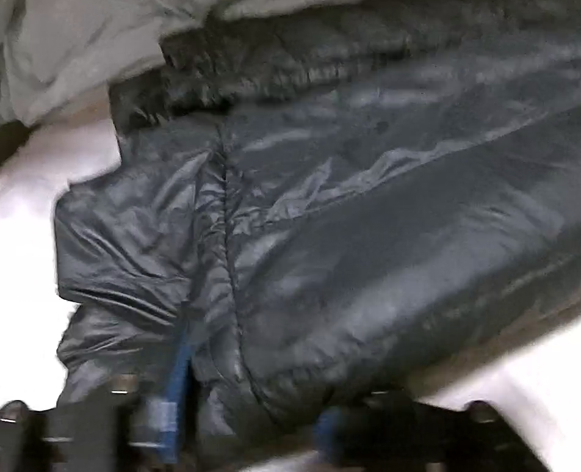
### Please compare the spot at pixel <379, 447> and the spot at pixel <174, 347> and say which is nearer to the camera. Reply in plain English.
Looking at the spot at pixel <379, 447> and the spot at pixel <174, 347>, what sits nearer the lens is the spot at pixel <379, 447>.

### At what distance from the camera does the spot at pixel <179, 348> appear? Reply in plain English.
The spot at pixel <179, 348> has a depth from the camera of 102 millimeters.

### What is the depth value of the spot at pixel <191, 242>? Reply in plain English.
The camera sees the spot at pixel <191, 242> at a depth of 132 millimeters.

### Which is farther out, the spot at pixel <205, 402> or the spot at pixel <416, 50>? Reply in plain English.
In this photo, of the spot at pixel <205, 402> and the spot at pixel <416, 50>, the more distant one is the spot at pixel <416, 50>.

### Quick one: depth of the spot at pixel <141, 248>? Reply in plain English.
The camera sees the spot at pixel <141, 248> at a depth of 132 millimeters.

